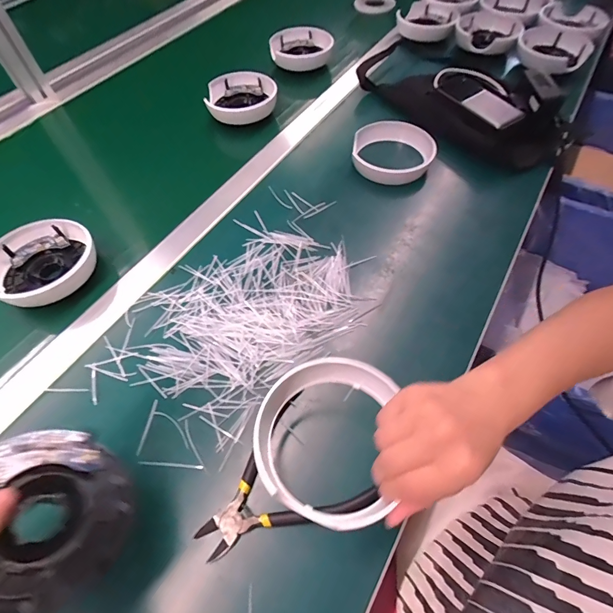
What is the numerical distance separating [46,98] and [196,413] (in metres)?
0.693

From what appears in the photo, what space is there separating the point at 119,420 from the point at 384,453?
0.248 metres

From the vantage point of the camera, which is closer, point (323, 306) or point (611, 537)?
point (611, 537)

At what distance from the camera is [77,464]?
24.5cm

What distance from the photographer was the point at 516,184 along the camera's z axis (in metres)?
0.498

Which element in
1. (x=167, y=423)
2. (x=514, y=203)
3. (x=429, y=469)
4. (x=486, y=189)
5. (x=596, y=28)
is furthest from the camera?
(x=596, y=28)

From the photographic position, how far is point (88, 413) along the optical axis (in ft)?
1.133

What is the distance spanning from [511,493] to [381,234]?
34.4cm

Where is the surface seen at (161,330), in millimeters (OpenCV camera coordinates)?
(-156, 25, 394)

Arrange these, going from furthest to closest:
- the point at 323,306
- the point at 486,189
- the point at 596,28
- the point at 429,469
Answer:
the point at 596,28 → the point at 486,189 → the point at 323,306 → the point at 429,469

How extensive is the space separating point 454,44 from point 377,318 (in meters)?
0.664

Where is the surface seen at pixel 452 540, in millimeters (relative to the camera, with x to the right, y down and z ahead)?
(153, 245, 383)

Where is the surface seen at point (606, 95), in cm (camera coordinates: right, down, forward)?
(82.6, -58.1, 100.6)

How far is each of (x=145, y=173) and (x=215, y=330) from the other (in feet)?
2.582

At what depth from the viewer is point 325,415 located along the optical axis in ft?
1.154

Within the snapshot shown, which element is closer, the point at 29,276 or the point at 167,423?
the point at 167,423

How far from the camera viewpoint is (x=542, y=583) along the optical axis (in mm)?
247

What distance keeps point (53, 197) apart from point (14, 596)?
97.6 cm

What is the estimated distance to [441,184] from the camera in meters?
0.526

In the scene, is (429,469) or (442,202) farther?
(442,202)

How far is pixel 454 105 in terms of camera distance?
21.11 inches

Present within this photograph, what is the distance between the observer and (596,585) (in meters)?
0.225

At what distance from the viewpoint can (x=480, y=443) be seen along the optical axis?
216 mm
